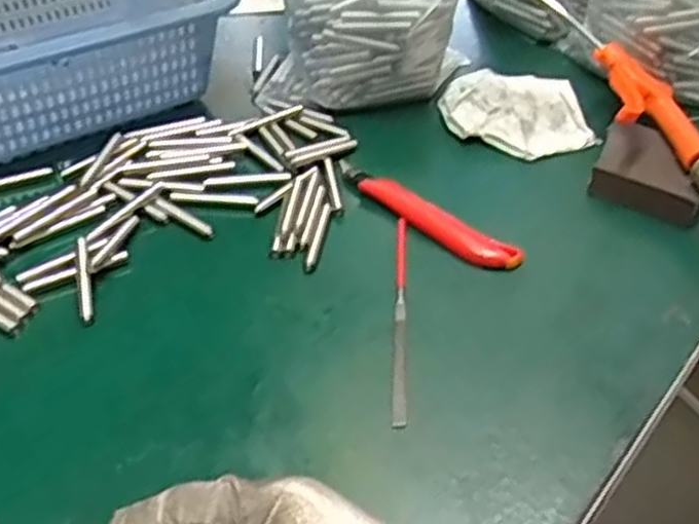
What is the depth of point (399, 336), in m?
0.475
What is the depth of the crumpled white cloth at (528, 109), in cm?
63.6
